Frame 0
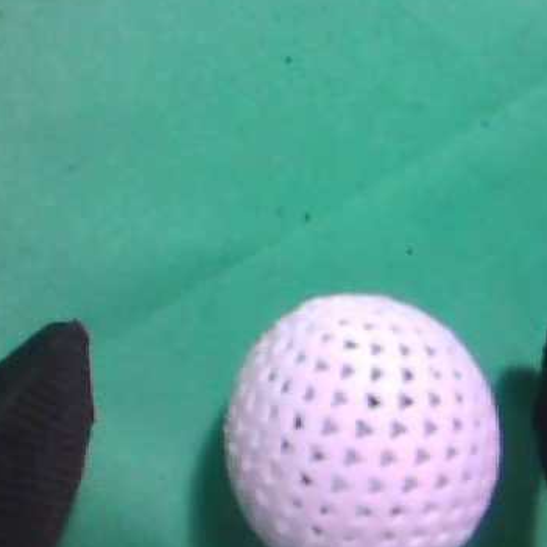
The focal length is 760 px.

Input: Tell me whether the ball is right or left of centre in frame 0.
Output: Right
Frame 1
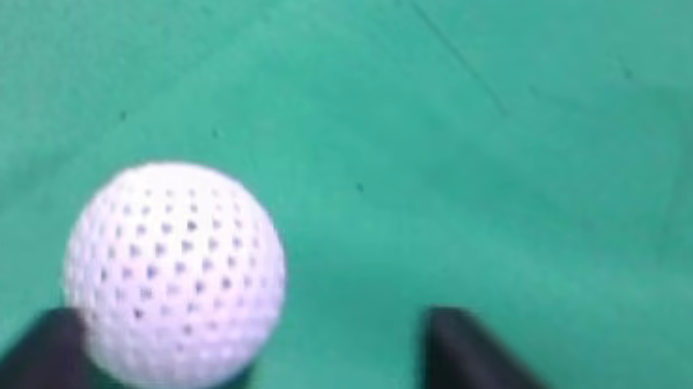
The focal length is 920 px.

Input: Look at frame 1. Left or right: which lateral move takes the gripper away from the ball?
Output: Right
